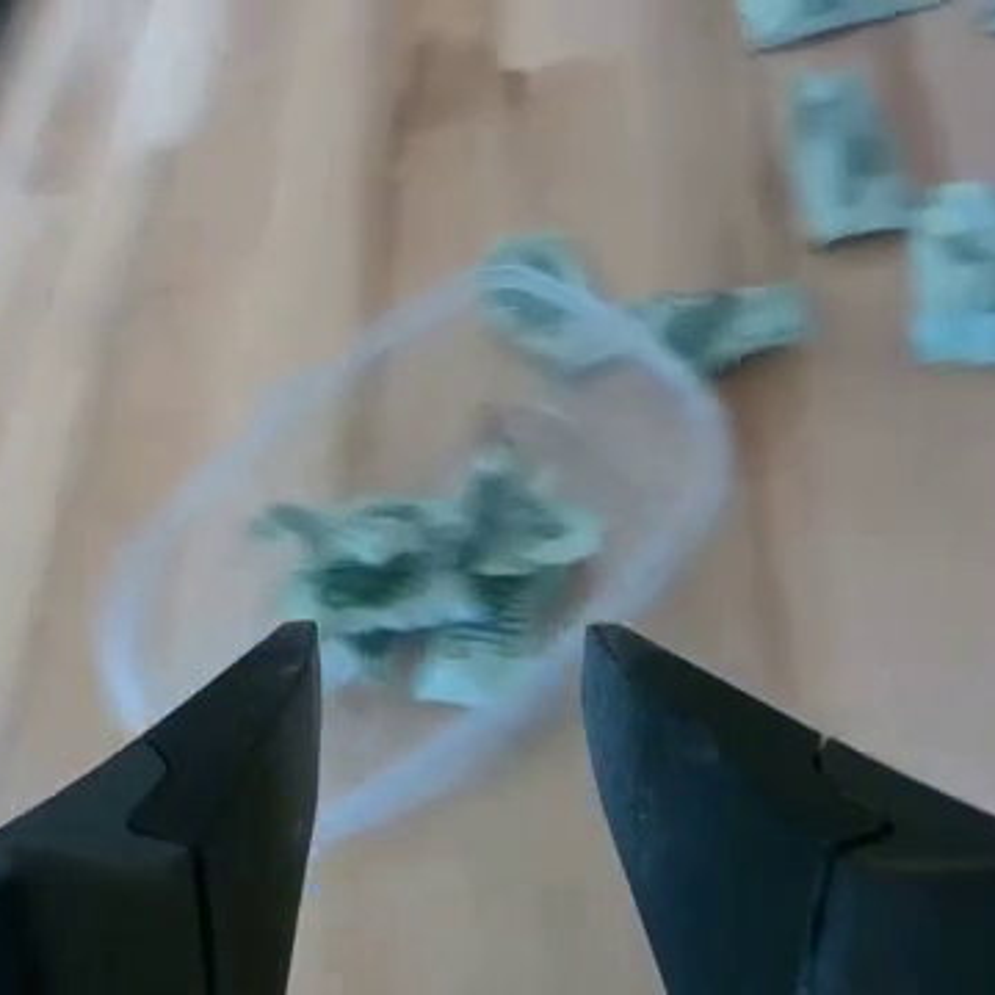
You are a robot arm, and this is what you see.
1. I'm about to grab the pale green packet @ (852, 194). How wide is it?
About 2.8 centimetres, judging by the image.
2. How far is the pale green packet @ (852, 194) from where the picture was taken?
24.9 centimetres, roughly.
